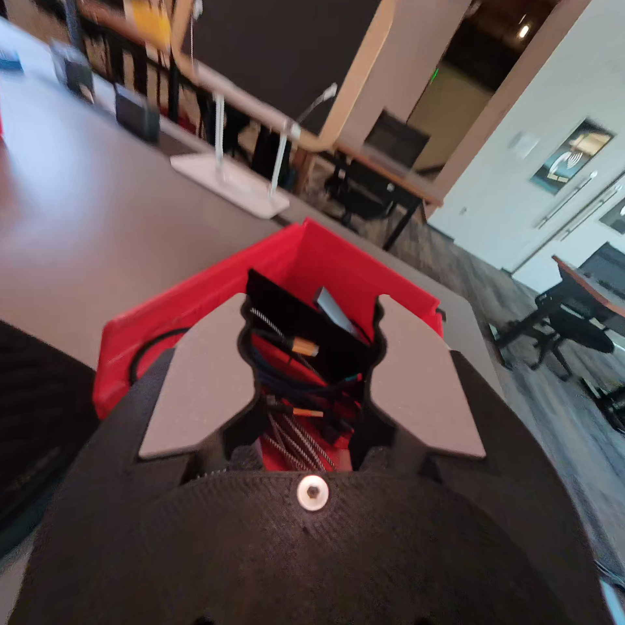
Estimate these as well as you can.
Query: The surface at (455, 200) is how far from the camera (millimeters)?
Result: About 4084 millimeters.
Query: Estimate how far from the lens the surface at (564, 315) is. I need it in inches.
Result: The surface at (564, 315) sits about 83.9 inches away.
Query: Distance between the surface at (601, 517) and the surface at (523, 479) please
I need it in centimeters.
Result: Straight line: 217.7 centimeters.
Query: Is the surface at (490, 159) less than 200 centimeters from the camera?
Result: No.
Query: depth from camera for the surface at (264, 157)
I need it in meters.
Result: Around 2.088 meters.
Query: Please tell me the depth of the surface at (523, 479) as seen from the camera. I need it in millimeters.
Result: 56 millimeters.
